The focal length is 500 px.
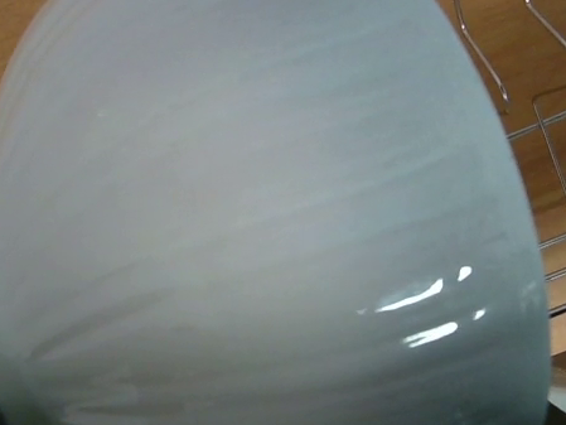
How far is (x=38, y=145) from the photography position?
0.202ft

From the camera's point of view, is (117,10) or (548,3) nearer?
(117,10)

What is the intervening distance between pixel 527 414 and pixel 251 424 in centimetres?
3.5

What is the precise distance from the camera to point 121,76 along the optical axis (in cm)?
5.8

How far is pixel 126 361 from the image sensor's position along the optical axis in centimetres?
5.7

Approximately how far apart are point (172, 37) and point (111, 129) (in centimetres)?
1.3

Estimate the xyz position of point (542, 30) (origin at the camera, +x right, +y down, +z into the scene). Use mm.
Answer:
(150, -105, 291)

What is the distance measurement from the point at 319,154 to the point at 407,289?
17 millimetres

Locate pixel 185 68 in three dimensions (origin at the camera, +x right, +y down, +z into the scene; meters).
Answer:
(-0.011, -0.017, 0.056)

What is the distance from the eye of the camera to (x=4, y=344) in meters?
0.063

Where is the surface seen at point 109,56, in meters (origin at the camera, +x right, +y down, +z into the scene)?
(-0.021, -0.019, 0.059)

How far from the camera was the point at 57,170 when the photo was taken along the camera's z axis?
0.060 meters

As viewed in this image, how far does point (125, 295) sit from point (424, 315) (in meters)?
0.033

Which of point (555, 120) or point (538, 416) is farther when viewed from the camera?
point (555, 120)

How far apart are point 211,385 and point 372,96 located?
0.037 meters

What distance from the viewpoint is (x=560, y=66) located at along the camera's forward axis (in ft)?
0.958

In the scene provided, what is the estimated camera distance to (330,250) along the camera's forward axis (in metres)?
0.052

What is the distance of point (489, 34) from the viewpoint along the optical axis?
290 millimetres

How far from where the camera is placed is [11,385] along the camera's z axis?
0.064 meters

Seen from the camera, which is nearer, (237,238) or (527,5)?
(237,238)
